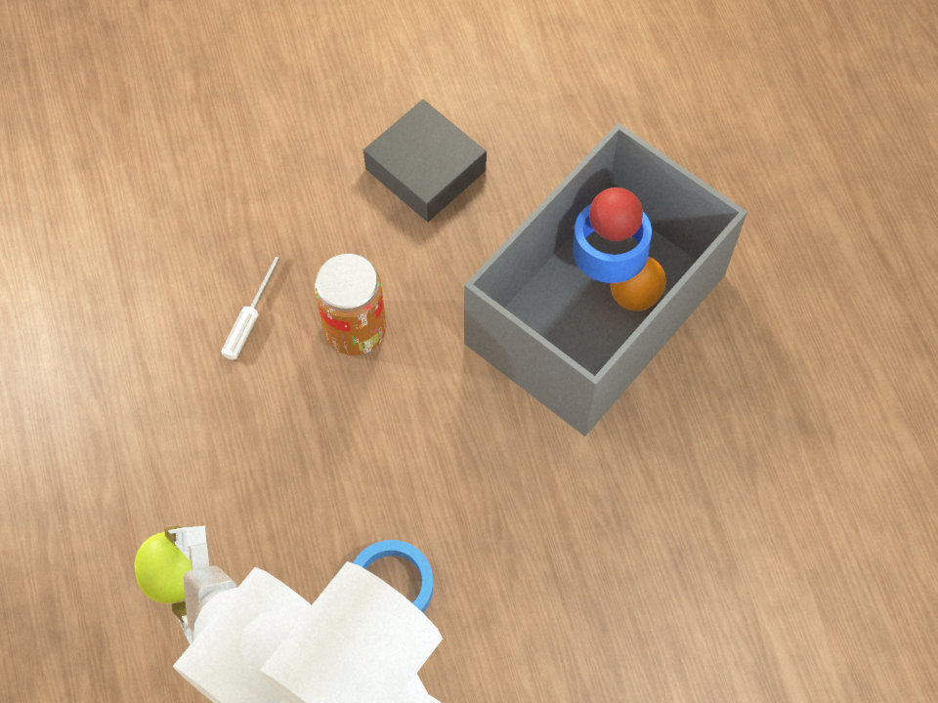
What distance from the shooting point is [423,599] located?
5.608ft

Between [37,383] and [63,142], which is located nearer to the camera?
[37,383]

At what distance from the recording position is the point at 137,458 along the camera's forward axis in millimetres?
1808

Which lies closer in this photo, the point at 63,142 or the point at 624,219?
the point at 624,219

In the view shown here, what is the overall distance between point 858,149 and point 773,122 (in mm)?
122

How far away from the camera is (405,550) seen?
5.690ft

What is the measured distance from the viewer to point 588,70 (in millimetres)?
2048

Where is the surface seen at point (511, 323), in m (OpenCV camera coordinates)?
(0.050, -0.033, 1.705)

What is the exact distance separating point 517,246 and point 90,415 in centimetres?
58.4

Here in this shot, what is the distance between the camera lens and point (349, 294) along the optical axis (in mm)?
1746

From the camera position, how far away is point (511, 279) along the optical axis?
183.7cm

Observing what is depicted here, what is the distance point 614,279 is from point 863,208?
0.394 metres

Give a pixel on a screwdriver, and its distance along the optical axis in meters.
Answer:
(246, 320), 1.861 meters

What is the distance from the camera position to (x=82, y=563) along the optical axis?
175.2 cm

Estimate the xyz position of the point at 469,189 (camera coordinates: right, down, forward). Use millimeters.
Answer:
(1, -221, 1968)

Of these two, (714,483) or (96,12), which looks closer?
(714,483)

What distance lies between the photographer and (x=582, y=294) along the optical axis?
6.230 feet

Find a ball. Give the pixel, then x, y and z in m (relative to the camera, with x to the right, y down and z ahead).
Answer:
(616, 214), at (0.180, -0.168, 1.762)

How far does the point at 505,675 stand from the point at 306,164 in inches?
29.54
